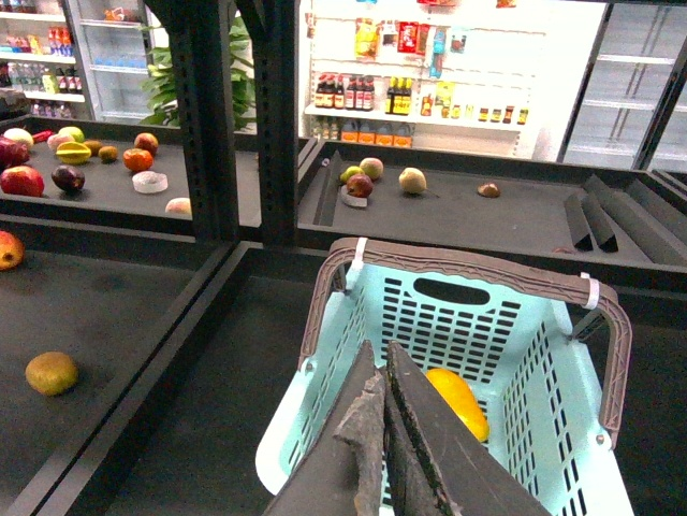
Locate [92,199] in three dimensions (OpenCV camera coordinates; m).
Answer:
(-0.731, -0.188, 1.244)

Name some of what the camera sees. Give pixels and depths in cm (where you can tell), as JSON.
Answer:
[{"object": "basket", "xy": [537, 355], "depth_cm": 55.2}, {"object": "mango", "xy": [456, 401]}]

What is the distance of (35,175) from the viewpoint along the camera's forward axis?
3.930 feet

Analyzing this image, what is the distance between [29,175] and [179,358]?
3.016 feet

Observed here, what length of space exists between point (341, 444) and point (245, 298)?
811 mm

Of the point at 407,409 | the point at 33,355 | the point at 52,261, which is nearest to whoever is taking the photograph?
the point at 407,409

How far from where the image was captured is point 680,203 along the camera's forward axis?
4.115 ft

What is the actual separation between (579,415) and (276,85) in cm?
68.0

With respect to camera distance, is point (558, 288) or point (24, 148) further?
point (24, 148)

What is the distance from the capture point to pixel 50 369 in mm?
615

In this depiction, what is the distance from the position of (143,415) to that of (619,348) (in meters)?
0.54

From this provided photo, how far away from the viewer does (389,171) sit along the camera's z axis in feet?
5.26

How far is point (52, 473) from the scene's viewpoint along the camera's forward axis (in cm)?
45.9

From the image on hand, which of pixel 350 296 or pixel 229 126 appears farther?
pixel 229 126

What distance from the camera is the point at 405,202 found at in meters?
1.34

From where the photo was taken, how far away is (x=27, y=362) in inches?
26.56

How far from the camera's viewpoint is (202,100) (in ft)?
2.59

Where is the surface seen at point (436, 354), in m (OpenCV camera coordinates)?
(0.144, 0.139, 0.662)
